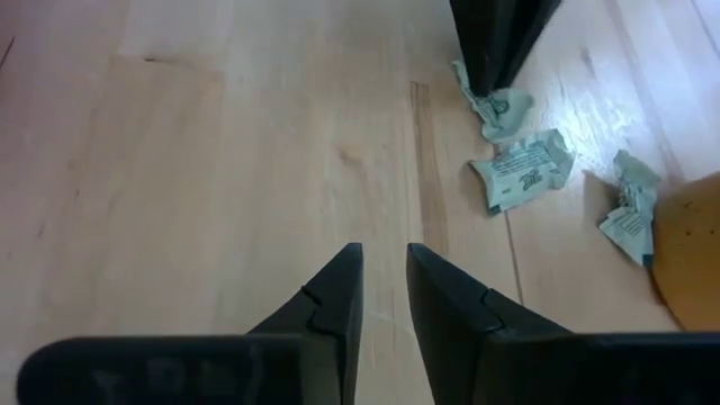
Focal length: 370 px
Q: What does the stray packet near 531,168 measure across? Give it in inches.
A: 1.1 in
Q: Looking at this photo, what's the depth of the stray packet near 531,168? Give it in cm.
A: 17.7 cm
